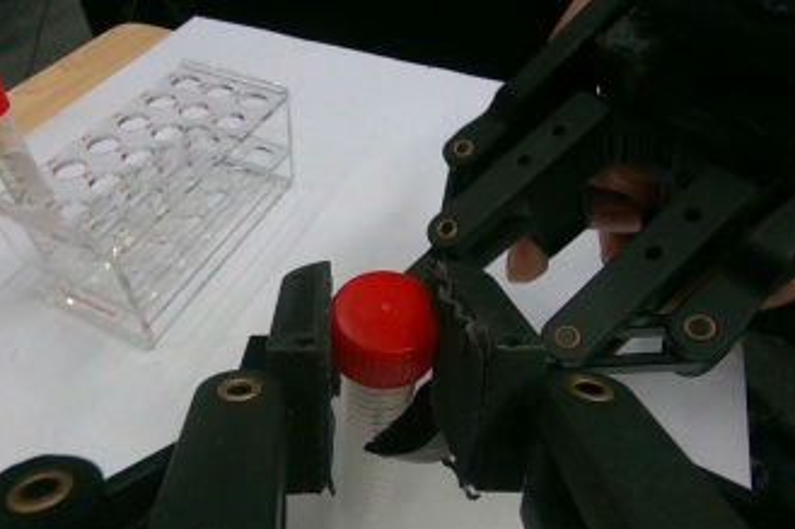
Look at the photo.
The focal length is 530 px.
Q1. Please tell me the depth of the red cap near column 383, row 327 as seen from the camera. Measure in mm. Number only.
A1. 83

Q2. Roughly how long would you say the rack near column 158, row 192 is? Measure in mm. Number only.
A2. 179

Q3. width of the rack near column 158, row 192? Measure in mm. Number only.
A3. 105

